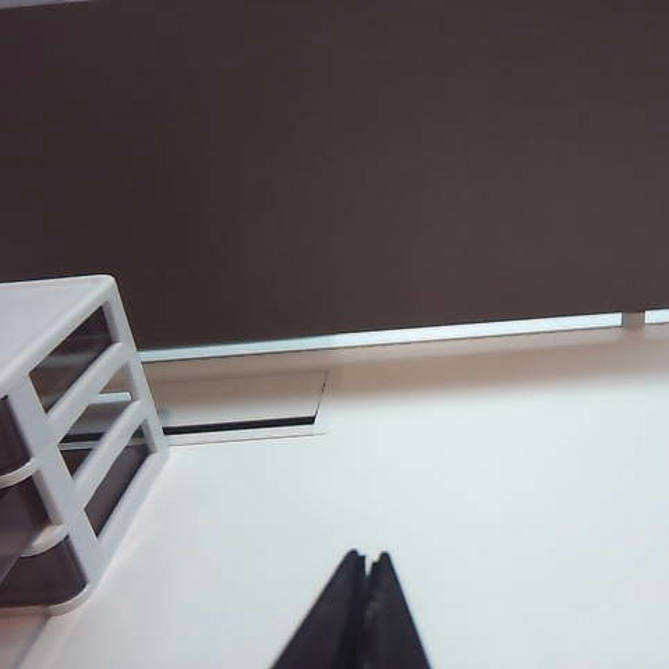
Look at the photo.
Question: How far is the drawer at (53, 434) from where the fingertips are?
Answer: Roughly 0.351 m.

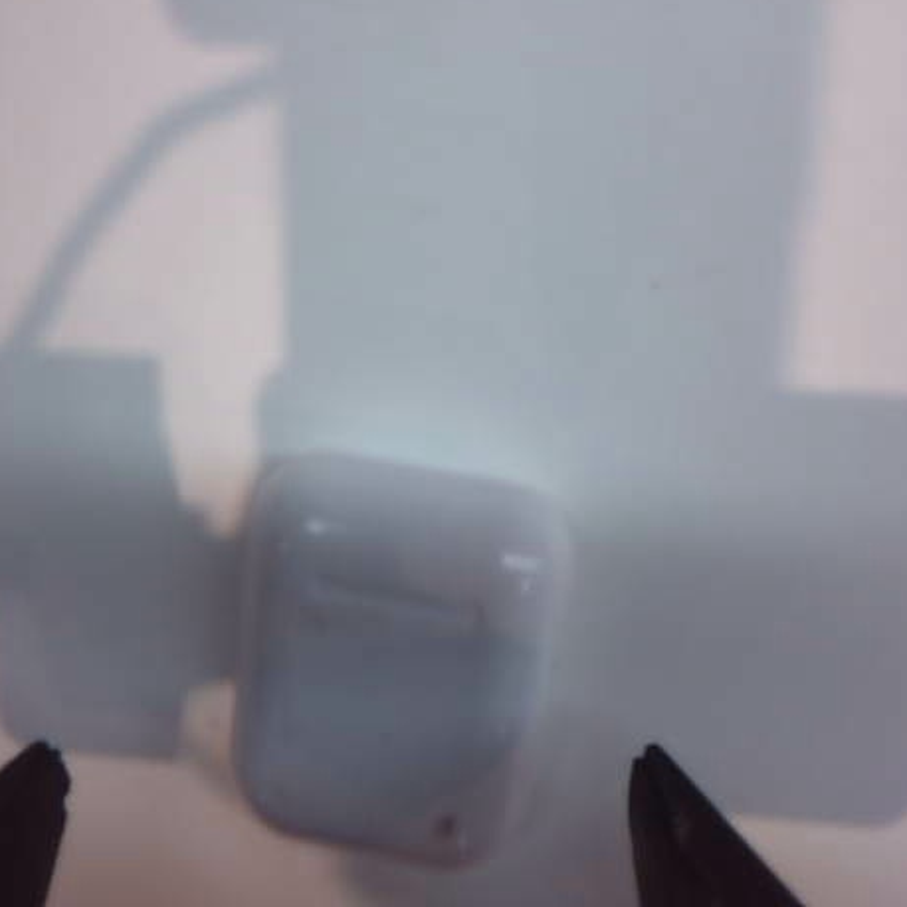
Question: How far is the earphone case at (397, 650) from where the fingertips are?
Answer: Roughly 0.029 m.

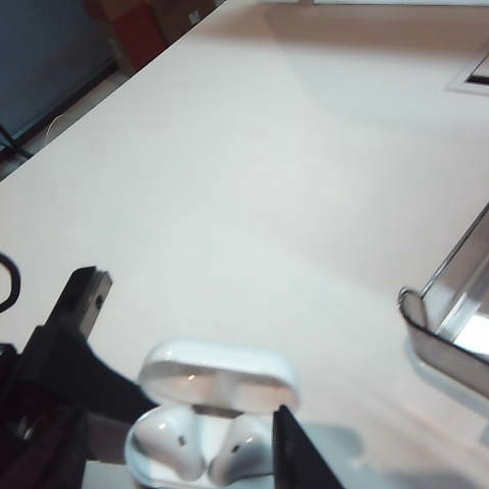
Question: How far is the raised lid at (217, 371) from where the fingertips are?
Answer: Roughly 0.026 m.

